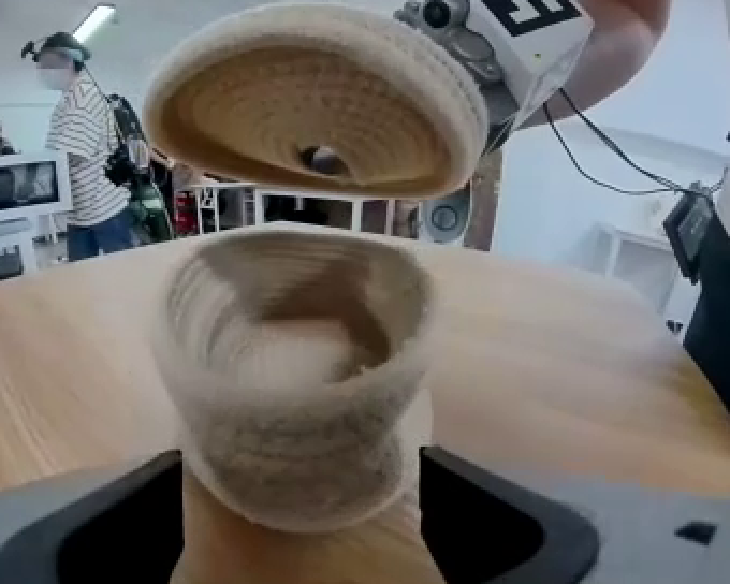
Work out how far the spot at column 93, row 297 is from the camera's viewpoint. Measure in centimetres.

28.5cm

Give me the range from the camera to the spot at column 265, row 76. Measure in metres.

0.084m

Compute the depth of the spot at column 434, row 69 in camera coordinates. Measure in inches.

3.3in

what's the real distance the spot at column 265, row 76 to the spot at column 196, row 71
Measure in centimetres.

2.1cm

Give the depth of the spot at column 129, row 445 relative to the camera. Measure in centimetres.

12.7cm

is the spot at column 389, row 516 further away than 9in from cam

no

